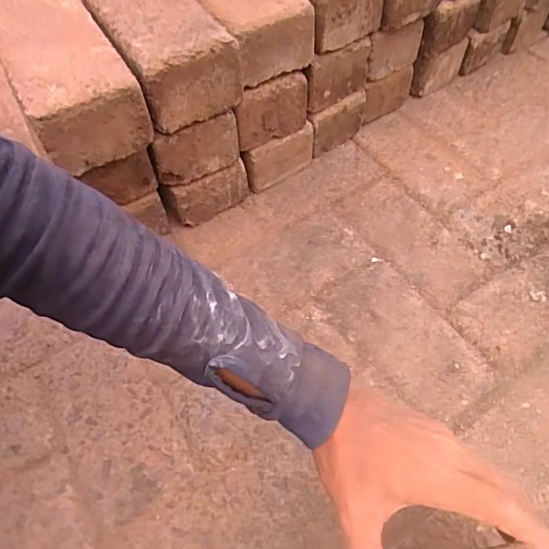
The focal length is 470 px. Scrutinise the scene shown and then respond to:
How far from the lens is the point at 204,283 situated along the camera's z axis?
11.43 inches

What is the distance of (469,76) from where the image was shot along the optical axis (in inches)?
31.60

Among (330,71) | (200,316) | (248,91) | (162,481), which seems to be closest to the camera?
(200,316)

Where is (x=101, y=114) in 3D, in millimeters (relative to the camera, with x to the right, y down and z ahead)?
(-159, -147, 435)

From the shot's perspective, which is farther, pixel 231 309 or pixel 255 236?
pixel 255 236

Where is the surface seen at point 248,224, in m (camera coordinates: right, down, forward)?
(-0.036, -0.069, 0.647)

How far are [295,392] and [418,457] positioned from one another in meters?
0.082

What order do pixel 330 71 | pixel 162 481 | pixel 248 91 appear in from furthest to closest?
pixel 330 71 > pixel 248 91 > pixel 162 481

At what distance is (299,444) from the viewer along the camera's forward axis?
0.490 meters

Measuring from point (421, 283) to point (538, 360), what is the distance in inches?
6.06

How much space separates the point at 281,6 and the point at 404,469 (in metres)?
0.451

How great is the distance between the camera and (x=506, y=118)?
2.433 feet

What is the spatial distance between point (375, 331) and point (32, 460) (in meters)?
0.382

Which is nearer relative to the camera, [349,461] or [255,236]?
[349,461]

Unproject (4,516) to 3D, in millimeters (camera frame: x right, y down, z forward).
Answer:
(-252, 226, 460)

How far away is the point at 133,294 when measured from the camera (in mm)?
263

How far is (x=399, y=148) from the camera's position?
0.711 metres

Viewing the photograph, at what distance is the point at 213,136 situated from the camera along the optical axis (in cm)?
54.3

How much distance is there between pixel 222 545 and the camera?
44.2 cm

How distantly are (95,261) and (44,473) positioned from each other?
325mm

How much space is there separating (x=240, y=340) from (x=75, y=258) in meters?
0.103

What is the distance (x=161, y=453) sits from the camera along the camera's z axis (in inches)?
19.15

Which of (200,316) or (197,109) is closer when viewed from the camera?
(200,316)
